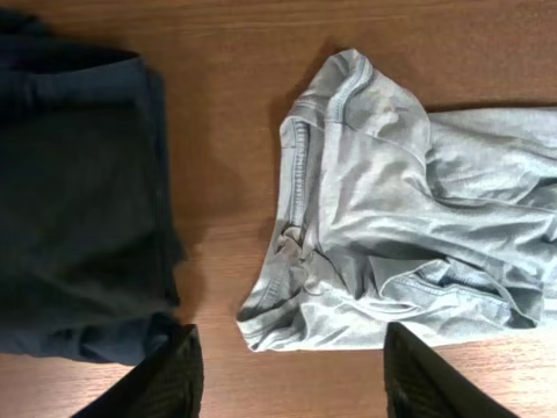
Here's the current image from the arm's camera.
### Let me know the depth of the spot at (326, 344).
I'd estimate 32.1 cm.

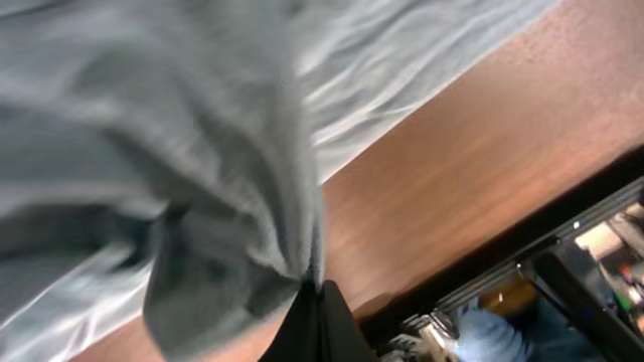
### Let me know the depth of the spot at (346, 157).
I'd estimate 16.1 cm.

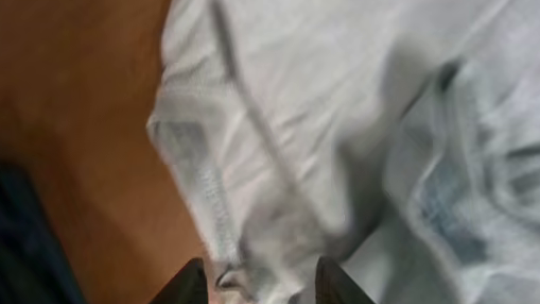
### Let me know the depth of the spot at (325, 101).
I'd estimate 15.1 cm.

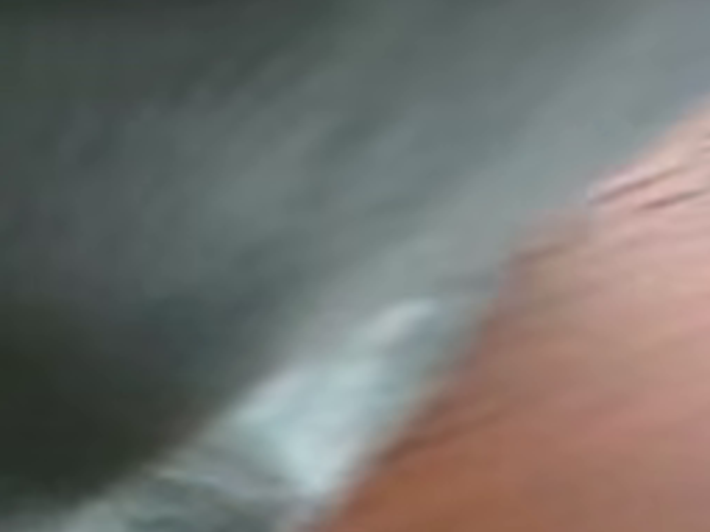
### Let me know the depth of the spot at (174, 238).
I'd estimate 8.3 cm.

